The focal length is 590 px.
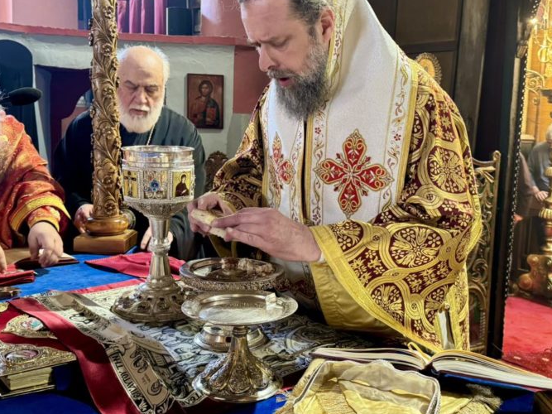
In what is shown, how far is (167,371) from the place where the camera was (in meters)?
1.54

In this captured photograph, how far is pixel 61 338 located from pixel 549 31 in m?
6.55

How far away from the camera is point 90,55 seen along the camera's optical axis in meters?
4.10

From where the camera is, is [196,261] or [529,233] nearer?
[196,261]

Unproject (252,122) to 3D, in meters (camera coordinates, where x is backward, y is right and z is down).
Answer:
(-2.62, -0.11, -0.38)

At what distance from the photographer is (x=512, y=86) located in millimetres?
4813

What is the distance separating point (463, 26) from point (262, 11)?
3.28 m

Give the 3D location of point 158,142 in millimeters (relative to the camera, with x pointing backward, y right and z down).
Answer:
(-4395, -867, -483)

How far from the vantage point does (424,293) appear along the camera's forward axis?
184cm

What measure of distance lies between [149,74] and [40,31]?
0.78 metres

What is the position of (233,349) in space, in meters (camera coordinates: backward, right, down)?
(-1.43, -0.10, 0.34)

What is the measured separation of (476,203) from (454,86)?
10.5 feet

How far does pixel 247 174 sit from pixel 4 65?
6.15 feet

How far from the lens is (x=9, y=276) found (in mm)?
2432

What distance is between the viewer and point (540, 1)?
4.65 meters

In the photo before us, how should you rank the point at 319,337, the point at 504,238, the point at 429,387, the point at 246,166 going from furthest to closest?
the point at 504,238 → the point at 246,166 → the point at 319,337 → the point at 429,387

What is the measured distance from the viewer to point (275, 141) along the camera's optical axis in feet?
7.84

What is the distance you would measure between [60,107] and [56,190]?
95cm

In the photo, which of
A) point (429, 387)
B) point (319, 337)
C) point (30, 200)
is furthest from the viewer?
point (30, 200)

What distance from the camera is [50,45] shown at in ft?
12.8

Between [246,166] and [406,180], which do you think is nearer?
[406,180]

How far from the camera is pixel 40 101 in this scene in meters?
3.86

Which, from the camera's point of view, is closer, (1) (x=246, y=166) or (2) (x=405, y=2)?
(1) (x=246, y=166)
